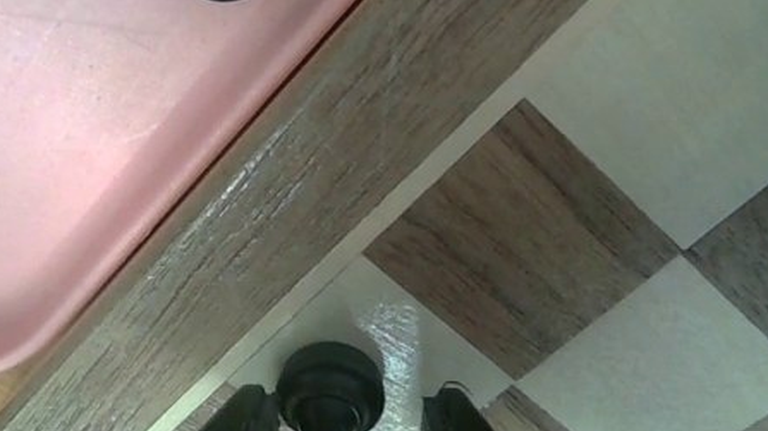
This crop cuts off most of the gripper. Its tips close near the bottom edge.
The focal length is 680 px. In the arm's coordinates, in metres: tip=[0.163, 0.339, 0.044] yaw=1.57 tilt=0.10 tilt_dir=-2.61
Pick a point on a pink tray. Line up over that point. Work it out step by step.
Pink tray: at (9, 107)
Going straight down, the gripper lands at: (355, 426)
Error right in the image ≈ -0.058 m
Error up in the image ≈ 0.040 m
Image right, in the arm's axes = (cos(yaw), sin(yaw)) = (cos(1.57), sin(1.57)) = (0.001, 1.000)
Image up, in the arm's axes = (-sin(yaw), cos(yaw)) = (-1.000, 0.001)
Move = error right × image right + error up × image up = -0.058 × (0.001, 1.000) + 0.040 × (-1.000, 0.001) = (-0.040, -0.058) m
Goal = tip + move = (0.163, 0.339) + (-0.040, -0.058) = (0.123, 0.281) m
Distance to move = √((-0.040)² + (-0.058)²) = 0.070 m
Lined up already (within 0.02 m)? 0.070 ≥ 0.02, so no
